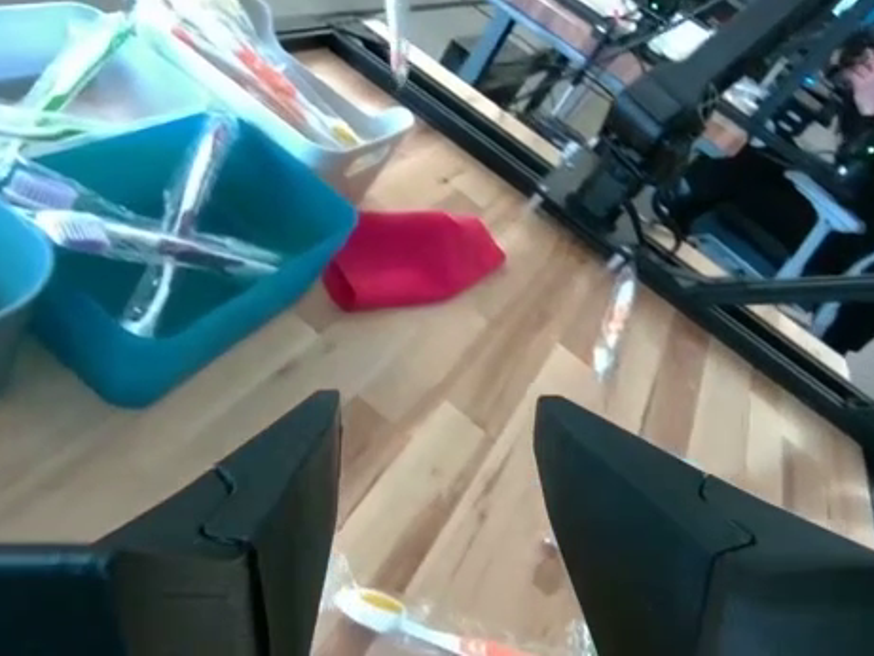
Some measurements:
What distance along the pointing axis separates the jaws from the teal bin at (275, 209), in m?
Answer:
approx. 0.324 m
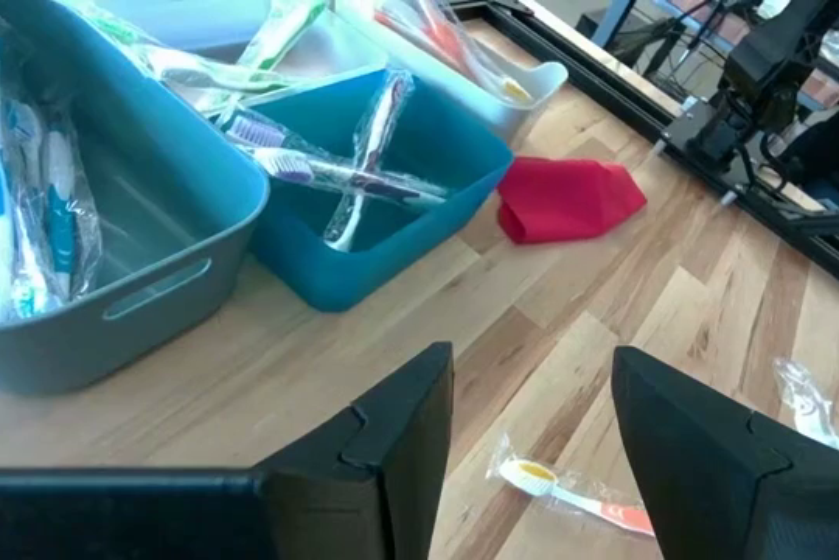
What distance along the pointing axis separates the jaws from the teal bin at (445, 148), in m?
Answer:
approx. 0.327 m
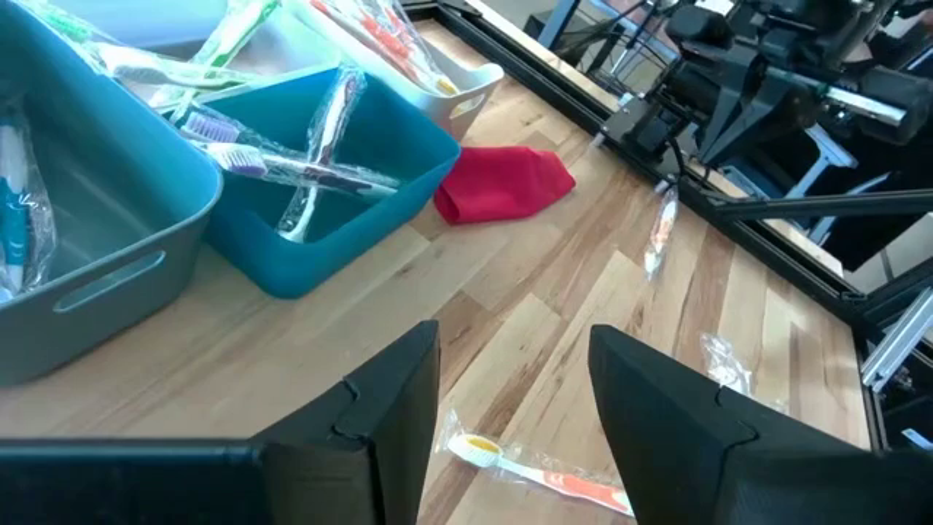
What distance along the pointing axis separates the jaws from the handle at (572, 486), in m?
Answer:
approx. 0.141 m
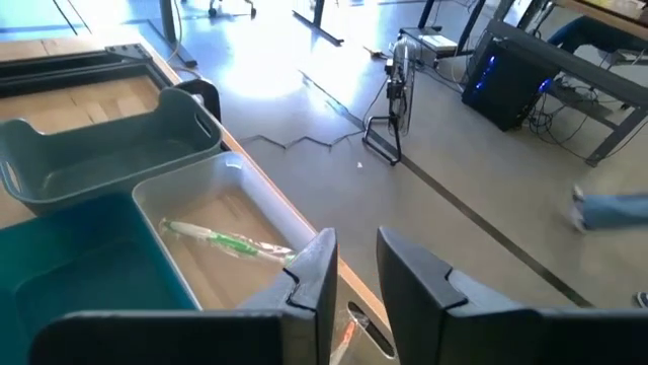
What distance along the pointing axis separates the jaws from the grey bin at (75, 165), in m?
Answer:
approx. 0.293 m
